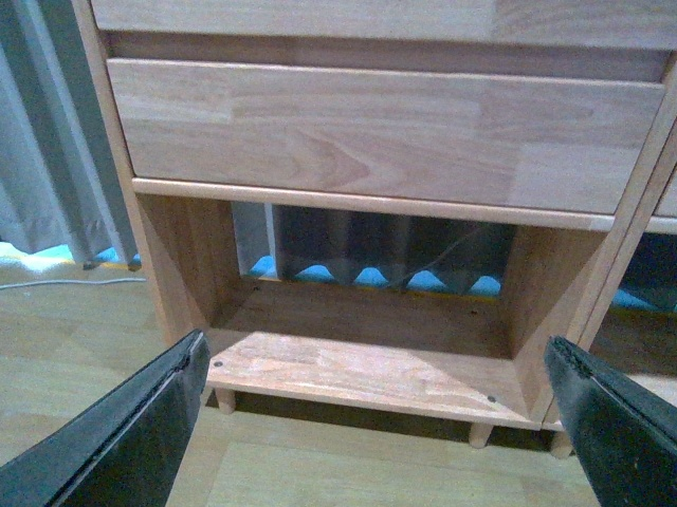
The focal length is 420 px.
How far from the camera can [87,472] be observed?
61 millimetres

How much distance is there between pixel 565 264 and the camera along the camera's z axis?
541 millimetres

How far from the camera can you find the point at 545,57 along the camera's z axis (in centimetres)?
37.1

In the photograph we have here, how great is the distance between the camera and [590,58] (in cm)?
36.7

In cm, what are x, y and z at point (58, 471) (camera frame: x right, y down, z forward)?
(-4.0, 3.1, 6.0)

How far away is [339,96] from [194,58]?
0.153 meters

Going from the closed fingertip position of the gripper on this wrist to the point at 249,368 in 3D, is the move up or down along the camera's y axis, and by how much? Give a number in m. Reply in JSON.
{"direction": "down", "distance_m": 0.166}

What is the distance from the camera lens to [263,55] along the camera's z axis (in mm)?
409

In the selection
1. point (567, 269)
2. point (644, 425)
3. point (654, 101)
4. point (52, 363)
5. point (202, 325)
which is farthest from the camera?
point (52, 363)

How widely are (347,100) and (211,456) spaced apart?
2.074 ft

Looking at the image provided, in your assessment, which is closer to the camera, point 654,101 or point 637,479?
point 637,479

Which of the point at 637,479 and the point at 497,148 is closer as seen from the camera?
the point at 637,479

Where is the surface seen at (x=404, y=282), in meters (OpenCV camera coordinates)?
(0.151, 0.053, 0.960)

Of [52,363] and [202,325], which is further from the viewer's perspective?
[52,363]

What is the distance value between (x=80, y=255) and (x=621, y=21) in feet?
3.976

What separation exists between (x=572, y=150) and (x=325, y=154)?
0.246m

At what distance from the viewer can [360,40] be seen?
1.267ft

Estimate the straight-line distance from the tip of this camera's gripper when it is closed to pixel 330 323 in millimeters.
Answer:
739

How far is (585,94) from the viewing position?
0.381 m

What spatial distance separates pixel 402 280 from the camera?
3.139 feet

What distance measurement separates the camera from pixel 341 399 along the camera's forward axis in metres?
0.663

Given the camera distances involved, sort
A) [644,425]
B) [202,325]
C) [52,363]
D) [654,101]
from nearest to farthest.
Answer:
[644,425], [654,101], [202,325], [52,363]

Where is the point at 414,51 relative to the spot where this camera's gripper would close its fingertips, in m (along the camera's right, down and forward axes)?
(0.061, -0.212, 0.283)

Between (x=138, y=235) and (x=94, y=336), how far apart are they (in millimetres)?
641

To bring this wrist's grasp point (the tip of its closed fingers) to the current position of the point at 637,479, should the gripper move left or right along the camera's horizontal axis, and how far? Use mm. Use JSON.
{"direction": "right", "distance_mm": 44}

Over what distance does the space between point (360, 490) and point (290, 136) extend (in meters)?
0.558

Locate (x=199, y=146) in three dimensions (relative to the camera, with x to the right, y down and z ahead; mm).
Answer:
(-153, -125, 465)
